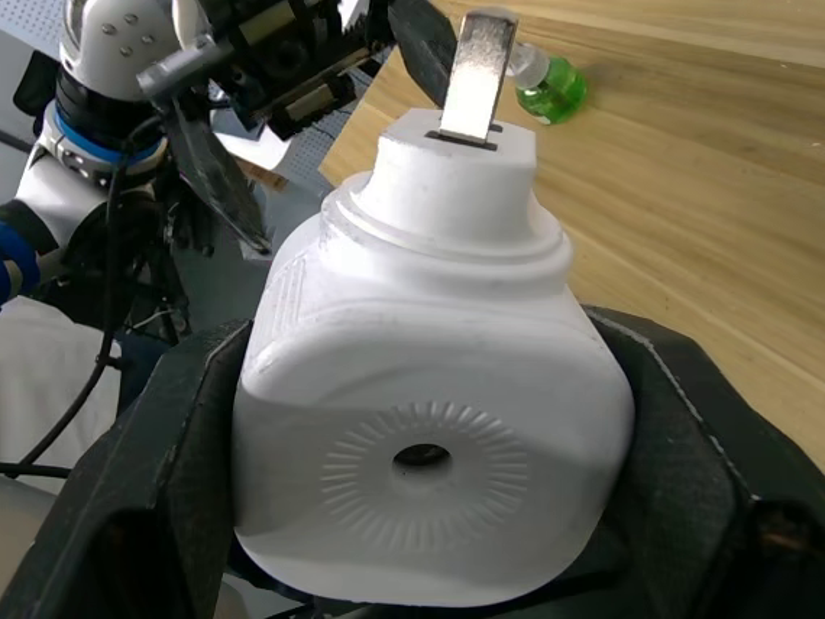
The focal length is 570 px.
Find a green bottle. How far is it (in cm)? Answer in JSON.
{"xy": [549, 83], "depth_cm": 39.1}
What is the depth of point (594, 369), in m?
0.07
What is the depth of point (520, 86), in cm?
39.2
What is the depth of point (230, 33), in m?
0.19
